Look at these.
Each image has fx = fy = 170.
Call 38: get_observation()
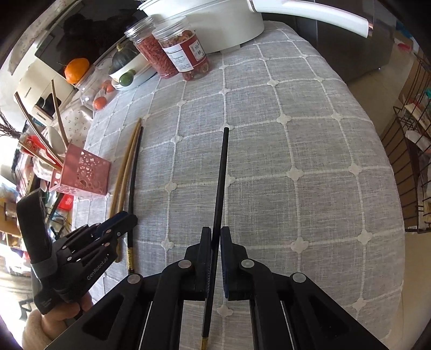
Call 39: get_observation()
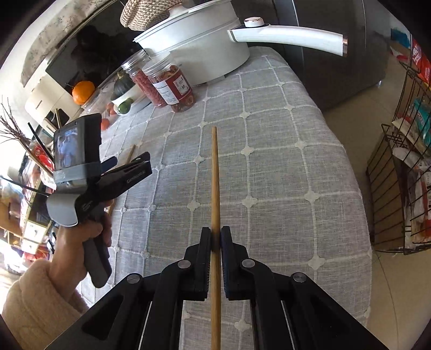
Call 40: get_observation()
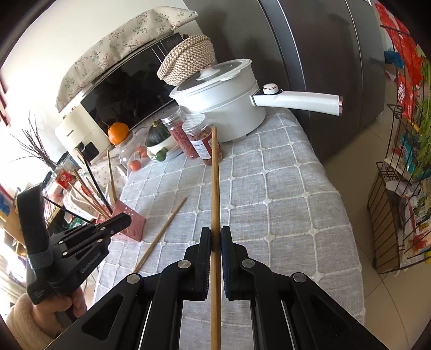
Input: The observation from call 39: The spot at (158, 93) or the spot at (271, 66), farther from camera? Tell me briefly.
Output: The spot at (158, 93), by depth.
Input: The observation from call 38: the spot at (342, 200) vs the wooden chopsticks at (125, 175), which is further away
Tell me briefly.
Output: The wooden chopsticks at (125, 175), it's more distant.
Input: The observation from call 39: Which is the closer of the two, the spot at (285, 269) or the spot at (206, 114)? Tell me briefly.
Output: The spot at (285, 269).
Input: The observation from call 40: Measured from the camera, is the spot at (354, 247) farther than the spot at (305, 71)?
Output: No
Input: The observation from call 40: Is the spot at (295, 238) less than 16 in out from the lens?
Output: Yes
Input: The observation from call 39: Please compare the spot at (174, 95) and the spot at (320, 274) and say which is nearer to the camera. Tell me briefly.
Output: The spot at (320, 274) is closer.
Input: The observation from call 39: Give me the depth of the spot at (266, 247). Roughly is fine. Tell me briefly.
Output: Approximately 6 in.
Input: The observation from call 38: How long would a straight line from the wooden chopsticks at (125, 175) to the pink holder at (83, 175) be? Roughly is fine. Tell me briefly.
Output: roughly 3 in
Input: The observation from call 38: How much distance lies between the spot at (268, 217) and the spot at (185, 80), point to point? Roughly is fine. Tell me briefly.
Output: Best guess: 11 in.
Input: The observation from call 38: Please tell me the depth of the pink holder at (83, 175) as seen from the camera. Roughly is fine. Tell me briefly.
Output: That's 8 in.
